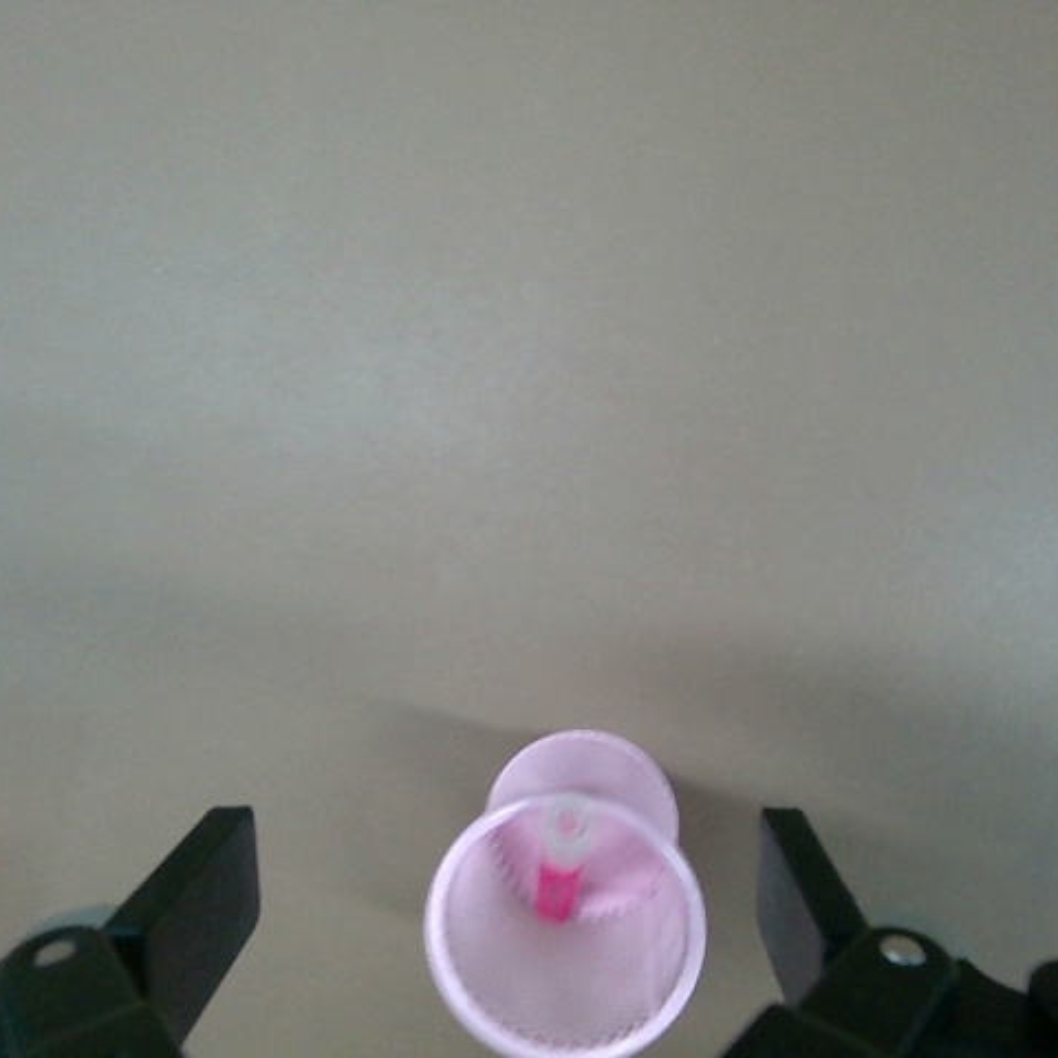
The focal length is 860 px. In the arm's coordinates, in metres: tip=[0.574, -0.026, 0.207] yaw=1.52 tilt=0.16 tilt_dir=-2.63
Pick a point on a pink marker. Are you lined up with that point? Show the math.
Pink marker: at (567, 814)
Where the gripper would land: (582, 706)
Offset right in the picture ≈ 0.002 m
Offset up in the picture ≈ -0.019 m
Picture right, in the arm's axes = (cos(yaw), sin(yaw)) = (cos(1.52), sin(1.52)) = (0.051, 0.999)
Picture up, in the arm's axes = (-sin(yaw), cos(yaw)) = (-0.999, 0.051)
Move = offset right × picture right + offset up × picture up = 0.002 × (0.051, 0.999) + (-0.019) × (-0.999, 0.051) = (0.019, 0.001) m
New position = tip + move = (0.574, -0.026) + (0.019, 0.001) = (0.593, -0.025) m
Length of the move = √(0.019² + 0.001²) = 0.019 m
Lined up (within 0.02 m)? 0.019 < 0.02, so yes
